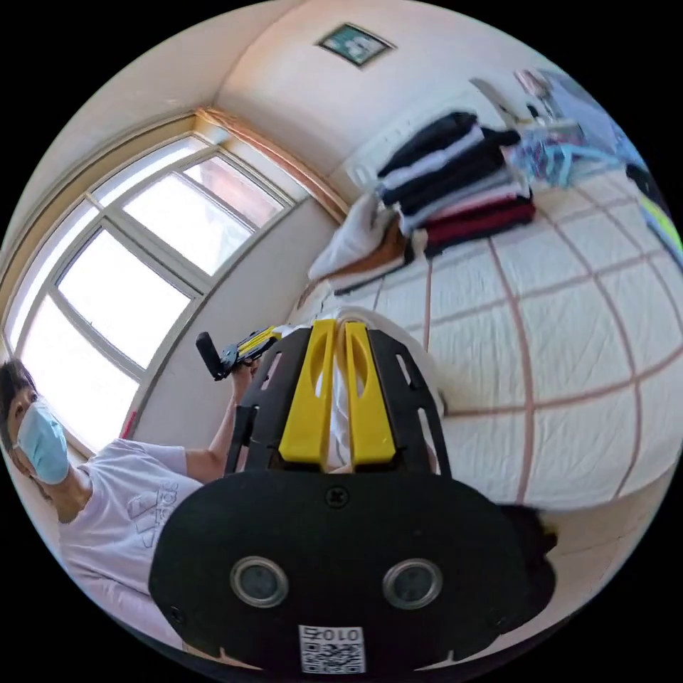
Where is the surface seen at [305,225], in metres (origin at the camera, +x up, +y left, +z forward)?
(1.059, 0.289, 1.521)

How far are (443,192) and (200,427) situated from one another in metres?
1.362

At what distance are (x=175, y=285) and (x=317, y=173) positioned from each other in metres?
1.573

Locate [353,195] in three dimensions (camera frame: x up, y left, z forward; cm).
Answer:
(156.7, -14.5, 169.9)

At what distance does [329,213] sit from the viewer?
169.8 centimetres

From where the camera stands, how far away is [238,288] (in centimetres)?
113.6

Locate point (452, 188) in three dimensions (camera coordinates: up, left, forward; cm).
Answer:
(33.4, -23.9, 29.9)

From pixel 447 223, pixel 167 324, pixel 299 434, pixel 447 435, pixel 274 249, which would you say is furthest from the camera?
pixel 274 249

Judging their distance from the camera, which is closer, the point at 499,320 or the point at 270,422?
the point at 270,422

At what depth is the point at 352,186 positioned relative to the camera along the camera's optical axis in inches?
63.52

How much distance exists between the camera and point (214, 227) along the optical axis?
124.3 cm

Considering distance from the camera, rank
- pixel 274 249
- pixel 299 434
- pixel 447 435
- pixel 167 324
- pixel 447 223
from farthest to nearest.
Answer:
pixel 274 249 > pixel 167 324 > pixel 447 223 > pixel 447 435 > pixel 299 434

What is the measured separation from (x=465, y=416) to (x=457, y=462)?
0.221ft

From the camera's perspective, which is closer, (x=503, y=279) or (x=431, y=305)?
(x=503, y=279)

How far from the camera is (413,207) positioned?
0.389m

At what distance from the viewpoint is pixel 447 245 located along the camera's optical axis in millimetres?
443

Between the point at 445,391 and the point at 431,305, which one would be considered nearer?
the point at 445,391

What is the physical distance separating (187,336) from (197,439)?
22.20 inches

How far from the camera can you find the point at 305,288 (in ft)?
4.440

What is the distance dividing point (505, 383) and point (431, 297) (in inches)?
10.40

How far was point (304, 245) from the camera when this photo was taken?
1.489 metres

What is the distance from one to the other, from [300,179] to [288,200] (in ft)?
1.013

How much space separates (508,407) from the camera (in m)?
0.203
